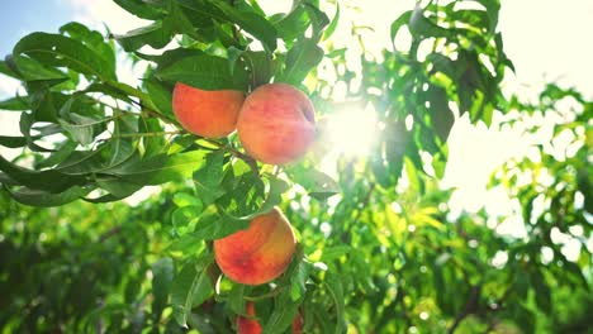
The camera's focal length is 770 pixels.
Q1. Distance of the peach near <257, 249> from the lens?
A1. about 68.8 cm

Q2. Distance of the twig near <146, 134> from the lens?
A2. about 69.2 cm

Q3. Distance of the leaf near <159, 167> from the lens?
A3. about 66.5 cm

